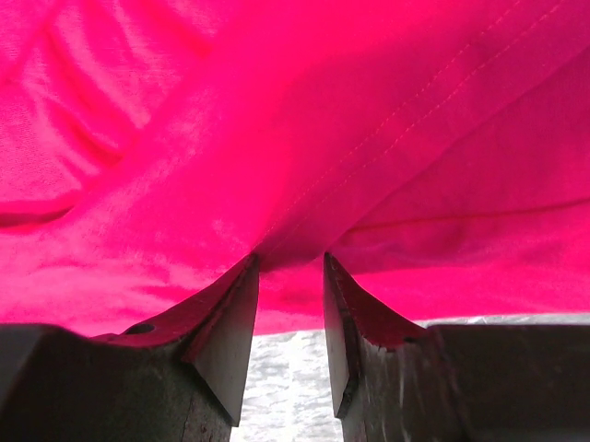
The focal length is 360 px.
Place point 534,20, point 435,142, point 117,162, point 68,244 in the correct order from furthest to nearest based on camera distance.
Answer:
1. point 68,244
2. point 117,162
3. point 435,142
4. point 534,20

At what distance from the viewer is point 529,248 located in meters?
0.131

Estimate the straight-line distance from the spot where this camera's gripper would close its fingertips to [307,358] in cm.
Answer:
8.3

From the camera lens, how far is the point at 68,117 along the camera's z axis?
4.94 inches

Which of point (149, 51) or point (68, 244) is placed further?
point (68, 244)

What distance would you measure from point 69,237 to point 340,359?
5.31 inches

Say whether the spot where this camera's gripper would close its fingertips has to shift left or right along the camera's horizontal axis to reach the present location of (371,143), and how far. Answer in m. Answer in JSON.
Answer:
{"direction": "right", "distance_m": 0.027}

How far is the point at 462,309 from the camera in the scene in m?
0.155

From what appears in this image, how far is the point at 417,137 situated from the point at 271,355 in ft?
0.498

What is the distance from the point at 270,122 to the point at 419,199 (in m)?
0.058

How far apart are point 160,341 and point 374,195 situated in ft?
0.279

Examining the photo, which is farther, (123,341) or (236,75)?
(236,75)

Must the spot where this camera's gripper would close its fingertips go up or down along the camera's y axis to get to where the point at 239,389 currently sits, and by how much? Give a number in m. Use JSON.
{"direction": "down", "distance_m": 0.035}

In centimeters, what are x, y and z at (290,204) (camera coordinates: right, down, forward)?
(-0.4, -0.5, 13.3)

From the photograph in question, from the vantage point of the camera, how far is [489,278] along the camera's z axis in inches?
5.66

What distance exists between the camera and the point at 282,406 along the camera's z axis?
24.2cm

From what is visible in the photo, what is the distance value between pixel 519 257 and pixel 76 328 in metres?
0.224

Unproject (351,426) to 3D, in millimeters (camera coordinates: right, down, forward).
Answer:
(10, 43, 75)

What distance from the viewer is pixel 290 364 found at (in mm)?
211

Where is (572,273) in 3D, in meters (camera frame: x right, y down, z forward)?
(0.103, 0.021, 0.137)

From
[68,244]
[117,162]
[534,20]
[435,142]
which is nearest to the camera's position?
[534,20]

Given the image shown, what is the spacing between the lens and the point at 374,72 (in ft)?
0.341

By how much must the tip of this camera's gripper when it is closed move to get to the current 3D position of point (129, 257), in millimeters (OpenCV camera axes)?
(-71, -2, 11)

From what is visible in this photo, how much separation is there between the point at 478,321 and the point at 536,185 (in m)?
0.070

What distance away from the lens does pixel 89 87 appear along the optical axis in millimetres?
118

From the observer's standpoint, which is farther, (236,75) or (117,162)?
(117,162)

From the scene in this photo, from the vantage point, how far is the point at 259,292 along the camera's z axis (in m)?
0.165
